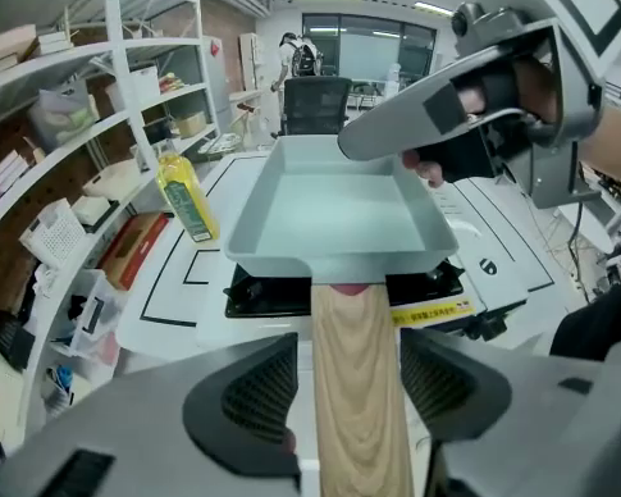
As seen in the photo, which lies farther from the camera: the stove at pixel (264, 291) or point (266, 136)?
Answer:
Point (266, 136).
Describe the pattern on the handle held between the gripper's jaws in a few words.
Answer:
Wood grain
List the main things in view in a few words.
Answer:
Pan, stove, yellow bottle, shelves, office chair, gripper
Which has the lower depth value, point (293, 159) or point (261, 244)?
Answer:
Point (261, 244).
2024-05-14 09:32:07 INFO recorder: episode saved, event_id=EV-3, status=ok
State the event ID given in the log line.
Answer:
EV-3
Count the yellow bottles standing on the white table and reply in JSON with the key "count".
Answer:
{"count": 1}
